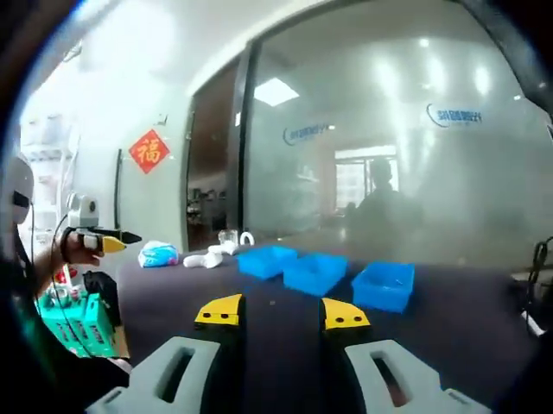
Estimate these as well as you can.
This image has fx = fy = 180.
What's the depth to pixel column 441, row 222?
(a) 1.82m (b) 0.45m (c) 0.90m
b

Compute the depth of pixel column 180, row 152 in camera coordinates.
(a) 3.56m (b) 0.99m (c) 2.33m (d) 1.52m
d

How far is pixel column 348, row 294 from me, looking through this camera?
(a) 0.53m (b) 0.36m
b

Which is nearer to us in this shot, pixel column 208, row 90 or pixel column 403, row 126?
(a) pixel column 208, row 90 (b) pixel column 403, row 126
b

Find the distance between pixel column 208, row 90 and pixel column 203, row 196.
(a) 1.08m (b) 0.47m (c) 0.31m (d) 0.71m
a

